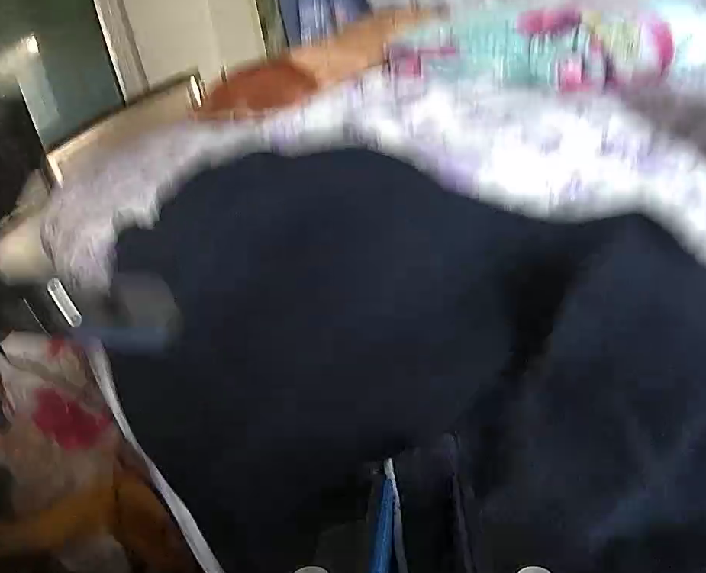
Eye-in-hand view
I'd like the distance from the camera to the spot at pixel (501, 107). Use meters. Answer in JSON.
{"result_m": 0.456}

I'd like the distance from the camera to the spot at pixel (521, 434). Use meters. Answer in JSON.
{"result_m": 0.130}

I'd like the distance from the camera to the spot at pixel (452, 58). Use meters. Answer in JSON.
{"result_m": 0.632}

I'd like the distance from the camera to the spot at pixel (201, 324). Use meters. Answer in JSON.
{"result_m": 0.216}

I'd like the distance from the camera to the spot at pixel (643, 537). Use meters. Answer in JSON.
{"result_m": 0.095}

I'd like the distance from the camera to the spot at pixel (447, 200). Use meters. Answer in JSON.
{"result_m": 0.233}

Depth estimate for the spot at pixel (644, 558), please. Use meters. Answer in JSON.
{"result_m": 0.090}

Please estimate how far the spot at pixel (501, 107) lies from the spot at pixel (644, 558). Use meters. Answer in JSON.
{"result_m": 0.457}

